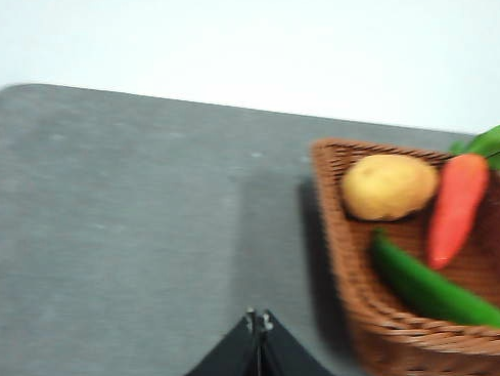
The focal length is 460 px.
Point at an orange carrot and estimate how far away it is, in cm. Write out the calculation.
Pixel: (456, 205)
Endpoints: (433, 206), (476, 216)
Size in pixels = sqrt((476 - 433)^2 + (216 - 206)^2) = 44 px
Actual size ≈ 3.7 cm
Distance = focal length * actual size / size in pixels = 460 * 3.7 / 44 = 38.7 cm
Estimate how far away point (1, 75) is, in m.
0.694
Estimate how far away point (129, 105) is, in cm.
67.4
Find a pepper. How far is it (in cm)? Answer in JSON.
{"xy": [435, 290], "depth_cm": 31.4}
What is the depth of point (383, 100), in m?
0.719
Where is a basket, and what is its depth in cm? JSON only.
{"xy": [415, 343], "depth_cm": 23.5}
